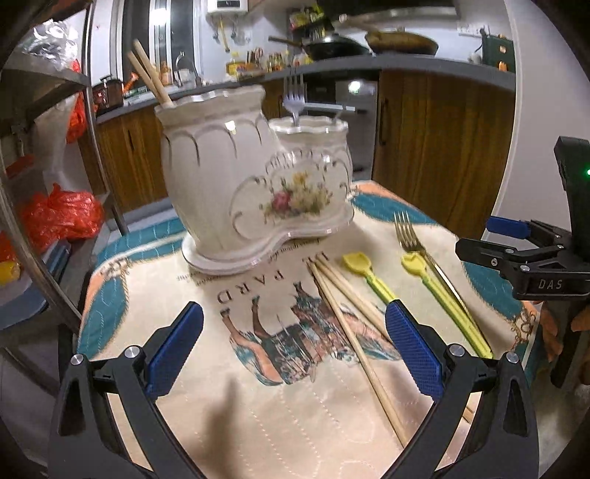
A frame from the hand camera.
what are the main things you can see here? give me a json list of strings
["white ceramic utensil holder", "forks", "chopsticks", "green and yellow spoons", "printed tablecloth", "pans", "wooden cabinets", "metal shelf", "red plastic bag", "robot grippers"]
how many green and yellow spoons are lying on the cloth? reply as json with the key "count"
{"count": 2}
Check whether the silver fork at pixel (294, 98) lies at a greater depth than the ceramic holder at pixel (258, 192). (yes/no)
Yes.
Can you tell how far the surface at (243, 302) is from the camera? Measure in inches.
Estimated at 7.0 inches.
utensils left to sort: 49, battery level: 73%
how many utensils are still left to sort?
there are 49 utensils left to sort.
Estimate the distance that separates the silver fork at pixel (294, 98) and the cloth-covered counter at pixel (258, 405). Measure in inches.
About 11.5 inches.
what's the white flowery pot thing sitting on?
a table with a printed cloth
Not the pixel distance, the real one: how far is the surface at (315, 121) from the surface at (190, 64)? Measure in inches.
My estimate is 79.7 inches.
